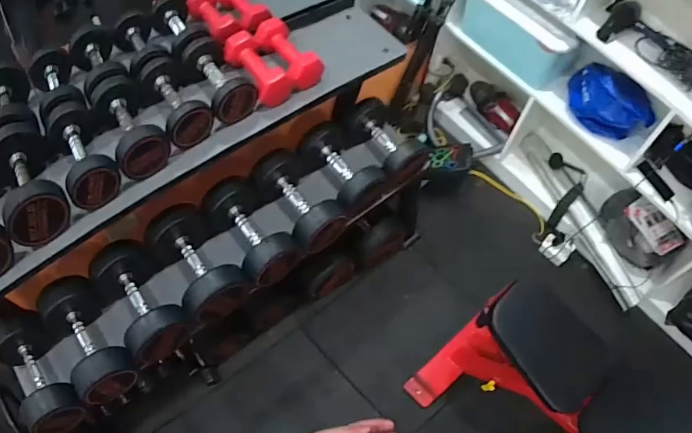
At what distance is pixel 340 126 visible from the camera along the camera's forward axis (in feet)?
4.478

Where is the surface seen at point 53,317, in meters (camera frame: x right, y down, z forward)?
(-0.746, 0.274, 1.030)

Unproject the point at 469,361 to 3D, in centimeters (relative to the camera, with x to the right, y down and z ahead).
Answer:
(35.6, 44.9, 137.8)

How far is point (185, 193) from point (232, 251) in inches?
7.74

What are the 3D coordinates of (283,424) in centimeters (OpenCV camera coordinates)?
(-21.3, 63.7, 137.0)

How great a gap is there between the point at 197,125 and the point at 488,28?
3.544ft

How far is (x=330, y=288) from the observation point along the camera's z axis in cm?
154.7

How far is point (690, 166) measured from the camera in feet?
4.326

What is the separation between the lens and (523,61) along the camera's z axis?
4.859 ft

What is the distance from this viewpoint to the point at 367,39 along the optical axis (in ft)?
4.136

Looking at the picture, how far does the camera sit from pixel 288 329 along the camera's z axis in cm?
151.9

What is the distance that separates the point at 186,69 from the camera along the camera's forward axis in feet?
3.606

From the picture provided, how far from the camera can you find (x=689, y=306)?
145.1 cm

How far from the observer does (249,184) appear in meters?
1.233
